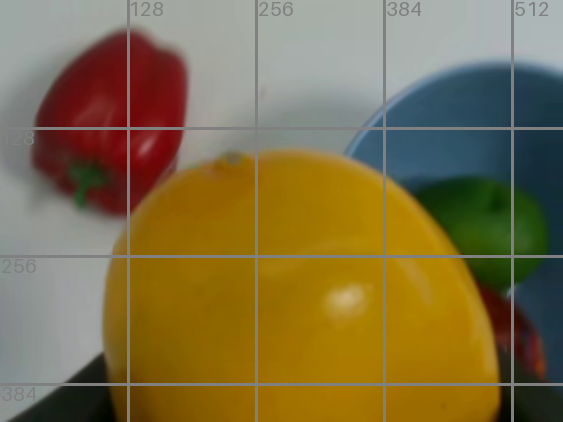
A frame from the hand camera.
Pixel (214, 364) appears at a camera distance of 0.061 metres.
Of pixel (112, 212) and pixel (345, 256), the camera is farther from pixel (112, 212).
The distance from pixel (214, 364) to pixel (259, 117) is 0.252 metres.
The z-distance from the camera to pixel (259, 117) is 0.302 metres.
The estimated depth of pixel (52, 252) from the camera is 0.256 metres.
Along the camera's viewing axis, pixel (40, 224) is 0.257 metres out.
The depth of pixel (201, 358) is 0.062 metres.
